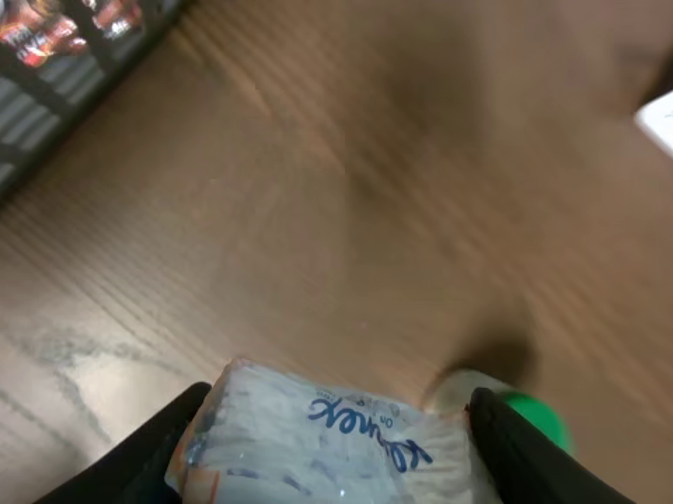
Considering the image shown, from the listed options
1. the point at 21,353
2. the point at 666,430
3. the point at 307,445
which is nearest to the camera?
the point at 307,445

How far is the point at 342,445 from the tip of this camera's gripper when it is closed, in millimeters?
23

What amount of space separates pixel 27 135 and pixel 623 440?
0.486 meters

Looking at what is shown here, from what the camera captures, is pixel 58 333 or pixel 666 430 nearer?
pixel 58 333

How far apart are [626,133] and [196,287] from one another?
0.376m

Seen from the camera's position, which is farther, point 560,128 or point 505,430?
point 560,128

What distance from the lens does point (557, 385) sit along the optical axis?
0.370m

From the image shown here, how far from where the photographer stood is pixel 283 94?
328 millimetres

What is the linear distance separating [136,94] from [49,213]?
0.097 metres

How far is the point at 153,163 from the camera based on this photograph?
310 mm

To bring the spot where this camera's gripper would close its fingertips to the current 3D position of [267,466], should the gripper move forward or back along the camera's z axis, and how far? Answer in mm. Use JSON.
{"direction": "back", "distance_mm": 27}

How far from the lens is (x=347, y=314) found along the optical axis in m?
0.336

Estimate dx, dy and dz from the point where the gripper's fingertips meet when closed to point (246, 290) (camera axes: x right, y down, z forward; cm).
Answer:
(-6.5, -0.7, 22.7)

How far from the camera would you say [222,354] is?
31.9cm

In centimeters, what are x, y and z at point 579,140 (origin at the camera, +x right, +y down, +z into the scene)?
(20.5, -9.4, 37.6)

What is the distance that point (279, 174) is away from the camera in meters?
0.327

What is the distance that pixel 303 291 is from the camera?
33.0 centimetres

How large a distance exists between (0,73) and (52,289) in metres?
0.159

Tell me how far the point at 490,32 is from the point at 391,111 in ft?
0.355

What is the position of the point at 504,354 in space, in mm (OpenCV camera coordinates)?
(134, 83, 361)

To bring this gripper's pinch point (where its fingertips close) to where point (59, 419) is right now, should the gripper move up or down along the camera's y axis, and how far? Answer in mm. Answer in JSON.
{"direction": "down", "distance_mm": 75}

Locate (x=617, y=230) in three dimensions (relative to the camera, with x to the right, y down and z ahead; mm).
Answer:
(242, -19, 383)

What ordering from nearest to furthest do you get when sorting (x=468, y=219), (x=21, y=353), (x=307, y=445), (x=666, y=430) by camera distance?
1. (x=307, y=445)
2. (x=21, y=353)
3. (x=468, y=219)
4. (x=666, y=430)

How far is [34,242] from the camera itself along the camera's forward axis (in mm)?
296

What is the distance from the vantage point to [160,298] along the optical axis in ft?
1.020

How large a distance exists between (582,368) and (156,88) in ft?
1.296

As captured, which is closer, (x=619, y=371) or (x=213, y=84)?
(x=213, y=84)
